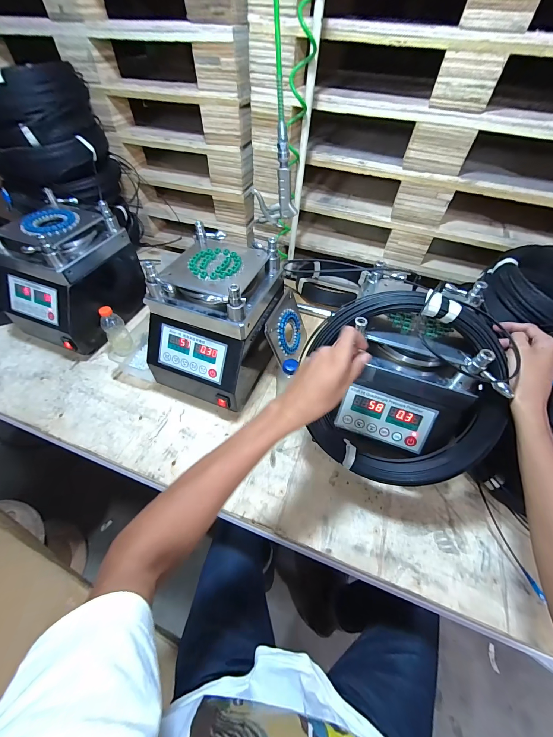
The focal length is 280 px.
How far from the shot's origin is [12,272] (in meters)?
0.702

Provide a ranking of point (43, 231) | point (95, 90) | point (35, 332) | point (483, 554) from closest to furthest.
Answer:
1. point (483, 554)
2. point (43, 231)
3. point (35, 332)
4. point (95, 90)

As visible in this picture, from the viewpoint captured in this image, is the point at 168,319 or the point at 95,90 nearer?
the point at 168,319

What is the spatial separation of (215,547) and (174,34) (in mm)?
1281

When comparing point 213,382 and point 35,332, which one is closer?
point 213,382

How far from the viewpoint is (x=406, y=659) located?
513mm

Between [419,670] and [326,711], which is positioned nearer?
[326,711]

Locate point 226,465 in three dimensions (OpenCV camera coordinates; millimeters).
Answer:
(-60, 116, 340)

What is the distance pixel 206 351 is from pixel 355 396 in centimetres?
30.7

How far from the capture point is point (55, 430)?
0.648 metres

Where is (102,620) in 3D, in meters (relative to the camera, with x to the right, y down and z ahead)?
(-0.135, 0.196, 0.221)

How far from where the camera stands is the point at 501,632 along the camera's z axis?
1.446 feet

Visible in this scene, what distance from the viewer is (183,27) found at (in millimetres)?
723

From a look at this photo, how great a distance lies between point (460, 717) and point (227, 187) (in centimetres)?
191.7

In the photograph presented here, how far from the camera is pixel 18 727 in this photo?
16.7cm

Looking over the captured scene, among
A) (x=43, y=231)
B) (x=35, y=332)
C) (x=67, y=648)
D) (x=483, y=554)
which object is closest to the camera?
(x=67, y=648)

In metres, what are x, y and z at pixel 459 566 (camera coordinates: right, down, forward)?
(0.316, 0.341, 0.490)

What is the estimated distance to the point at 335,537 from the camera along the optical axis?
1.694ft

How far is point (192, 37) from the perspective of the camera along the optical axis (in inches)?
28.62

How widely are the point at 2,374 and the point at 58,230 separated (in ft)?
1.325

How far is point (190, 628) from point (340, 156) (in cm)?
113.9

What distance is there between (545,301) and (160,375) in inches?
33.29

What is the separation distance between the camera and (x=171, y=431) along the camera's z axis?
0.644 meters
